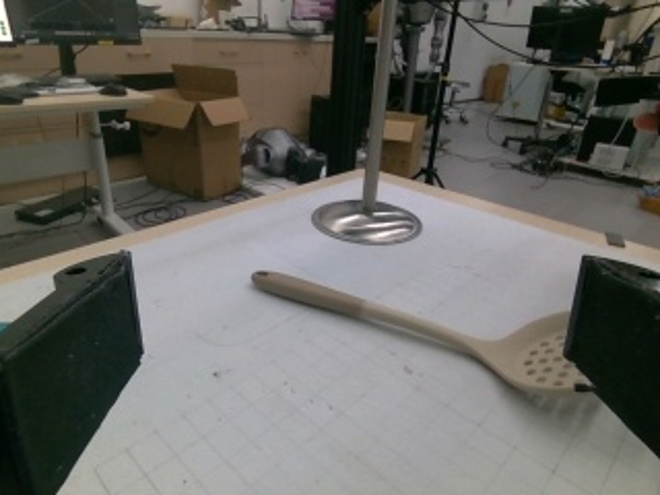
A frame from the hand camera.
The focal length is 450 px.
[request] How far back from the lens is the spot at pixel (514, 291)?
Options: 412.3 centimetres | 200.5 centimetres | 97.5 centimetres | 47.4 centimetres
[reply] 47.4 centimetres
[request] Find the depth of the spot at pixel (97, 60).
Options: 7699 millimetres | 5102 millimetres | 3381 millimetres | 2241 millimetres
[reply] 2241 millimetres
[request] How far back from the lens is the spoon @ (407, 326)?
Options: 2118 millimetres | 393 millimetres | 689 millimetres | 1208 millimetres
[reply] 393 millimetres
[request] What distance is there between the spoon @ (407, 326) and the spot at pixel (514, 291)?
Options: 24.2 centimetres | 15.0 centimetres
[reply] 15.0 centimetres
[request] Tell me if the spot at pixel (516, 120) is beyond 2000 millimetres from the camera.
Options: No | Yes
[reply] Yes
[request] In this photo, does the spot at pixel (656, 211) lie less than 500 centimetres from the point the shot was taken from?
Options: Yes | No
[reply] Yes
